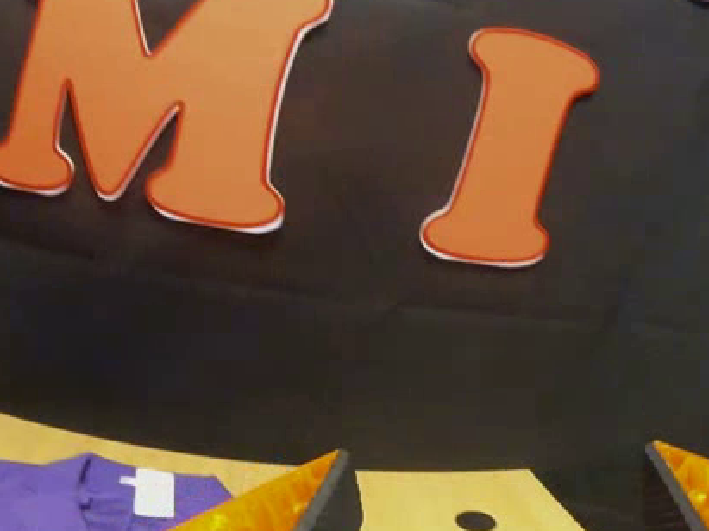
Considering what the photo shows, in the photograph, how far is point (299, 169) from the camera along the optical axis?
1.895 feet

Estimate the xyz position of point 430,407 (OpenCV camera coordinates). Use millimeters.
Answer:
(98, 224, 737)

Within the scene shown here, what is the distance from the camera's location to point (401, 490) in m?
0.732

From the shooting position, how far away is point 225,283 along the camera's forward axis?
2.053 ft

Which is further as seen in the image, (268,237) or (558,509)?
(558,509)

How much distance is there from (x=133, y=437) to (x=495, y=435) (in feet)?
1.756

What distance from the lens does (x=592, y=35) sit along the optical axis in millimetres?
566

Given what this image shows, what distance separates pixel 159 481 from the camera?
0.640 m

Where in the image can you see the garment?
(14,519)

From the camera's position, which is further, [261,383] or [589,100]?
[261,383]

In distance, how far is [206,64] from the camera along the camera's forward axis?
1.725 feet

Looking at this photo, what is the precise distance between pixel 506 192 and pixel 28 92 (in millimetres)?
573

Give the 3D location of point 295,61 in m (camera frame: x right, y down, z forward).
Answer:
(-0.069, -0.236, 0.537)

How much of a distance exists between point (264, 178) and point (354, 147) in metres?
0.102

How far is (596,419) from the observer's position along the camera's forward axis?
76.6 centimetres

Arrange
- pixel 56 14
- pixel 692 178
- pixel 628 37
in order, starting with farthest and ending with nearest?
pixel 692 178, pixel 628 37, pixel 56 14

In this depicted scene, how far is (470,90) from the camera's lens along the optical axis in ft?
1.870

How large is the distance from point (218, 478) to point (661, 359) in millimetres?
673
